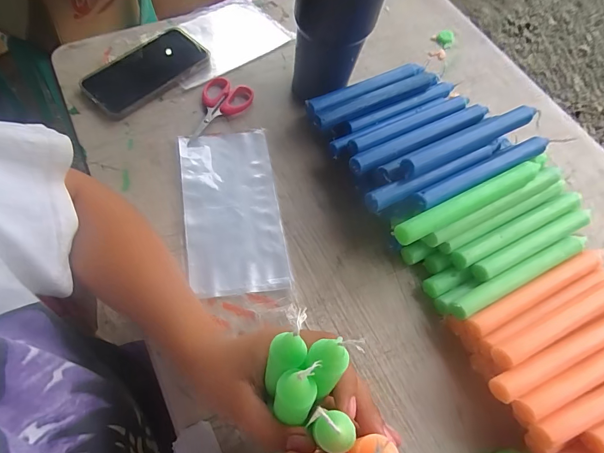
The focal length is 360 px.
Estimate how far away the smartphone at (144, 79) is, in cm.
46.3
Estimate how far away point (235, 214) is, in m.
0.385
